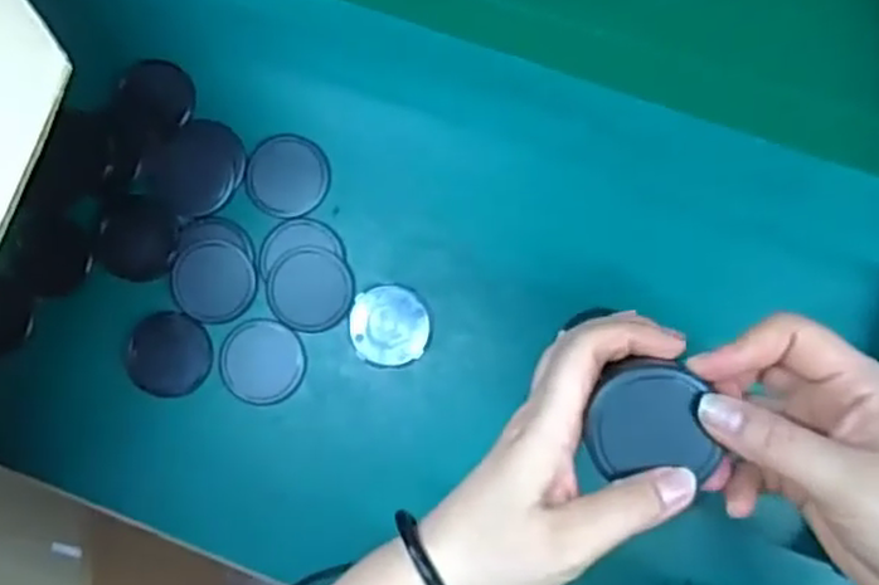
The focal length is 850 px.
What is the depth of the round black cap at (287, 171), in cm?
52.3
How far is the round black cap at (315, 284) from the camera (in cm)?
51.4
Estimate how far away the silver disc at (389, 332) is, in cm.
51.0
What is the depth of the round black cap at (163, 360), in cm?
51.3
